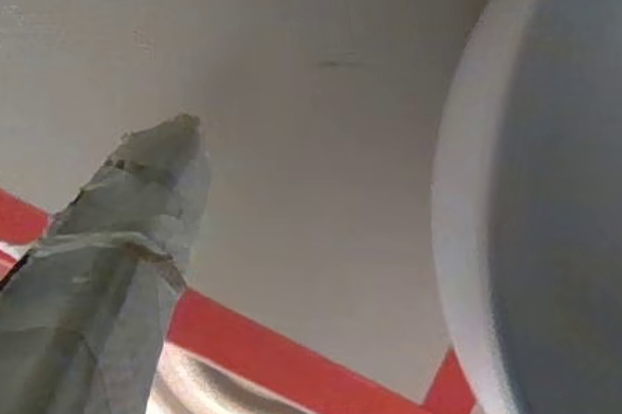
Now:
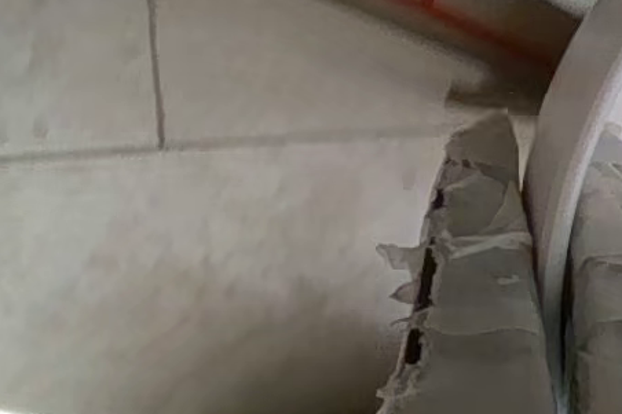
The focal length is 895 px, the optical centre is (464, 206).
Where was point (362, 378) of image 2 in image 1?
out of view
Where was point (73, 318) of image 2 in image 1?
out of view
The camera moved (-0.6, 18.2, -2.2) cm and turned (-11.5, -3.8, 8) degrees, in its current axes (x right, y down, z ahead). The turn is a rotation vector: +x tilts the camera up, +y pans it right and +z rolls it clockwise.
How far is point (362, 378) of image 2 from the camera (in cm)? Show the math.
In image 1: out of view, so can't triangulate
Estimated depth ~ 73.7 cm
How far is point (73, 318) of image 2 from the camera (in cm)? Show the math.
In image 1: out of view, so can't triangulate
Estimated depth ~ 65.3 cm
